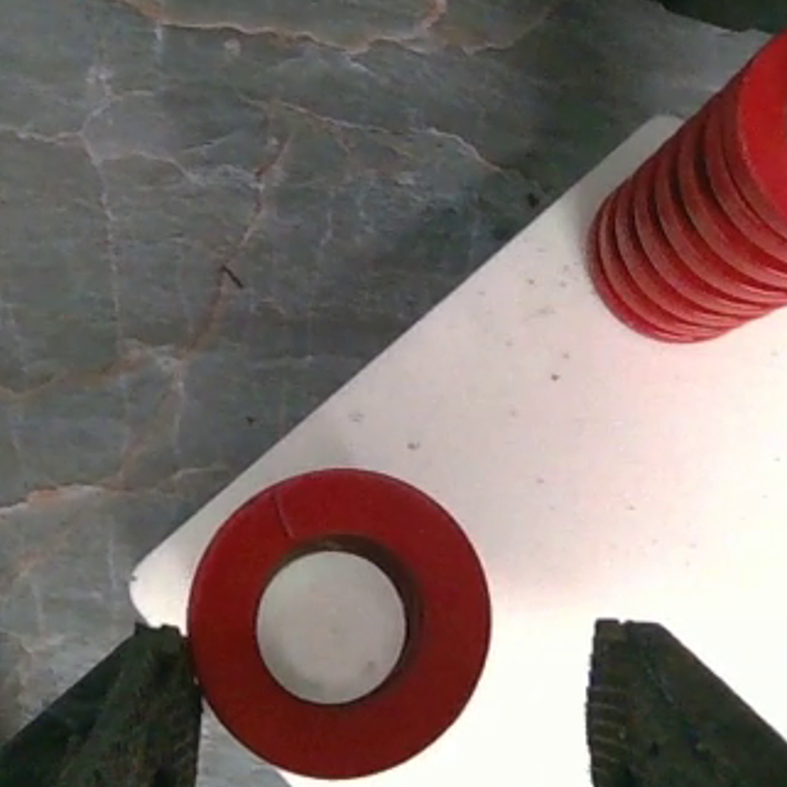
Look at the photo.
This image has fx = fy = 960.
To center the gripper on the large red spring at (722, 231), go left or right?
Easy: right.

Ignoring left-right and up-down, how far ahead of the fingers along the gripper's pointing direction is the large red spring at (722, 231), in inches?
1.6 inches ahead.

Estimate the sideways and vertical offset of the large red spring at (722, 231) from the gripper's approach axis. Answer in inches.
Go 1.5 inches to the right and 1.5 inches up.

